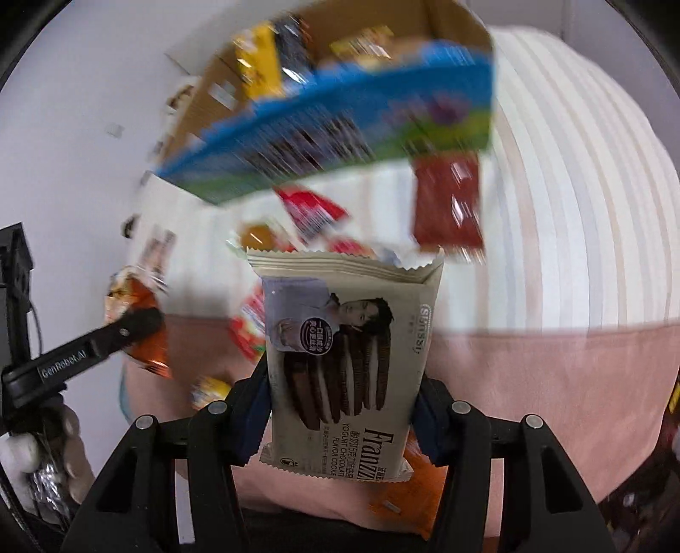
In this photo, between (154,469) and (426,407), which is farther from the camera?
(426,407)

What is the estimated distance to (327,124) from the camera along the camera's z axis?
165 millimetres

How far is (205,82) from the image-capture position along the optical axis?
25.4 centimetres

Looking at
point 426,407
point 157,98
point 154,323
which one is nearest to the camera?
point 426,407

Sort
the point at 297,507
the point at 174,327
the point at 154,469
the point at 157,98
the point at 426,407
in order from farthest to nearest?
the point at 157,98 → the point at 174,327 → the point at 297,507 → the point at 426,407 → the point at 154,469

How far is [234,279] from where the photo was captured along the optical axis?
28.4 centimetres

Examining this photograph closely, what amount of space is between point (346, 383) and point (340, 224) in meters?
0.164

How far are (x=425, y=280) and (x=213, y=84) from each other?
16.09 inches

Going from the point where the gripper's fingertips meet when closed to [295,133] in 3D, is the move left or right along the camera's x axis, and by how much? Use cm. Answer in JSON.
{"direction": "left", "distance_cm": 3.2}

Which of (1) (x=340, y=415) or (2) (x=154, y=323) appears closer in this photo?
(1) (x=340, y=415)

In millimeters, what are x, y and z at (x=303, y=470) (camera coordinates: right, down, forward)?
(-14, 78, 93)

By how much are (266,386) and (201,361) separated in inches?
10.18

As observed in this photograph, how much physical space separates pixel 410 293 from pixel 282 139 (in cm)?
16.7

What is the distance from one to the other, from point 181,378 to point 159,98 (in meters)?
1.351

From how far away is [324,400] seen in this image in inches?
3.42

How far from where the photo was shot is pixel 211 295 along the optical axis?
0.299m

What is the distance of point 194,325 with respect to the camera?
0.307 m

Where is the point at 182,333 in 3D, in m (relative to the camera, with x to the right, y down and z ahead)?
(-0.209, 0.061, 0.314)

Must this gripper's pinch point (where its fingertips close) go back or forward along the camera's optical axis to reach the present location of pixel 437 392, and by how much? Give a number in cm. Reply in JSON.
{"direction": "back", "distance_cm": 4.5}

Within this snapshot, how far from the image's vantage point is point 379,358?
3.30 inches

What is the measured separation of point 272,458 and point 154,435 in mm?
55

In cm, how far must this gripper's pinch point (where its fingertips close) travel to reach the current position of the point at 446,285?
9.8

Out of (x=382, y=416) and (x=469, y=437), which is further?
(x=382, y=416)

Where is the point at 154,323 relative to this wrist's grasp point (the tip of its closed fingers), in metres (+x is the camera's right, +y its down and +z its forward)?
(-0.131, -0.012, 0.026)

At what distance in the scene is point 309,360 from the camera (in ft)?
0.282

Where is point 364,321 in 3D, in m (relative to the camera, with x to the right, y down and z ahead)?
(0.009, 0.011, 0.083)

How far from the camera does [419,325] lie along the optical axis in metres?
0.081
